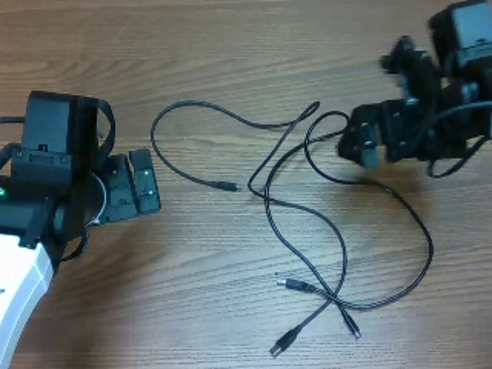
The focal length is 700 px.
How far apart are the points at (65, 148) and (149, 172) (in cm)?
15.1
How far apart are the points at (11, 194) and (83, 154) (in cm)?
9.2
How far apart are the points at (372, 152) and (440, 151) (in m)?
0.075
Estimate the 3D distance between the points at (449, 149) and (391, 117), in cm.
8.1
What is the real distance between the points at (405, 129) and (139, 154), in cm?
28.2
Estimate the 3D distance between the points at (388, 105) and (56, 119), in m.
0.350
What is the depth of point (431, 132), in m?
0.723
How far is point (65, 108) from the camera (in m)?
0.576
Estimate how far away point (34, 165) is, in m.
0.579
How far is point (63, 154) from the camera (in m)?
0.577
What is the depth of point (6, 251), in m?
0.496
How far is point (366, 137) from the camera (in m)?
0.751
